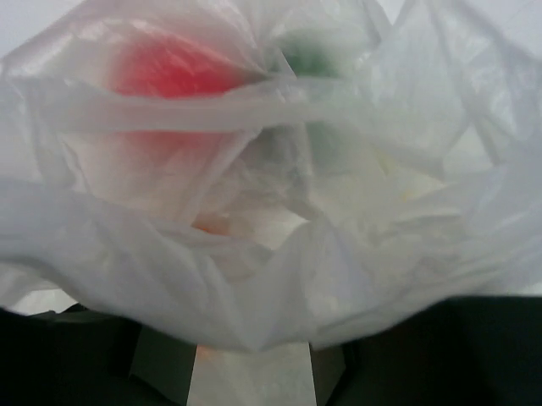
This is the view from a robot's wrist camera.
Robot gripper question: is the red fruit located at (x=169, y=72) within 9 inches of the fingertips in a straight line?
Yes
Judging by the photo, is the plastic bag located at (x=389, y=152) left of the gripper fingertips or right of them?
Right
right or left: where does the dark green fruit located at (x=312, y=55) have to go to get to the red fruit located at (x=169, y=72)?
Left
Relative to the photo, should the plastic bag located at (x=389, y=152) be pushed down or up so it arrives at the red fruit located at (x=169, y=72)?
Up
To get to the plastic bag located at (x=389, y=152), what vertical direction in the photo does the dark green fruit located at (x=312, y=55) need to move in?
Down
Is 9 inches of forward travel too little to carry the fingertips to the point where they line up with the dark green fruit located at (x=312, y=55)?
No
